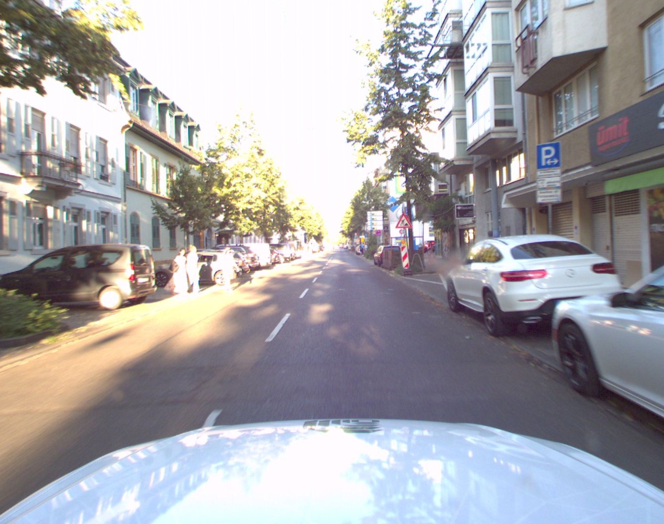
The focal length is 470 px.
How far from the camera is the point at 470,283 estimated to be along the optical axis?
8.96m

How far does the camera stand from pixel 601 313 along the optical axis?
434 centimetres

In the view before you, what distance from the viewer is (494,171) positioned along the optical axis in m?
23.0

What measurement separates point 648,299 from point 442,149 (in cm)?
2586

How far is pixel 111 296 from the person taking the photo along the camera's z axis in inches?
502

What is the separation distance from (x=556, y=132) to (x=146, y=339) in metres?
14.7

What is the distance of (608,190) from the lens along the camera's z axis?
36.8 feet

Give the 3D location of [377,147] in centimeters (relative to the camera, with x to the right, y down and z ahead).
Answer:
(219, -553, 2261)

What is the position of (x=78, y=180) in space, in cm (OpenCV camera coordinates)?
(-1191, -380, 2196)

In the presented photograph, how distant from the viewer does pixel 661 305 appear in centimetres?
358

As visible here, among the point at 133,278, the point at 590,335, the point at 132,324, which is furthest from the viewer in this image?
the point at 133,278

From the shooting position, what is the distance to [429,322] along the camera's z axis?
9.25m

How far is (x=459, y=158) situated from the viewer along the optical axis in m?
25.8

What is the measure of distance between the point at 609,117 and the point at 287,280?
1471 centimetres

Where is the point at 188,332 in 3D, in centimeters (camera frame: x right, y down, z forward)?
(-267, 128, 878)

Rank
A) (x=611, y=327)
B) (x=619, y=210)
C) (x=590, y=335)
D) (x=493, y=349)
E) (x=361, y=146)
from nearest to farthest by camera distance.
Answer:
(x=611, y=327) < (x=590, y=335) < (x=493, y=349) < (x=619, y=210) < (x=361, y=146)

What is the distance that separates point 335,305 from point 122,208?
19.3 meters

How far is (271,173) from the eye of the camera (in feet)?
119

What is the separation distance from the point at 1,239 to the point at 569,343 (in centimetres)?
1900

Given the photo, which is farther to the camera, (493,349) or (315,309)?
(315,309)

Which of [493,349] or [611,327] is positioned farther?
[493,349]

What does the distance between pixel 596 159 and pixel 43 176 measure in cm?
2037

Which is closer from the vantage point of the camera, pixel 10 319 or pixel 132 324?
pixel 10 319
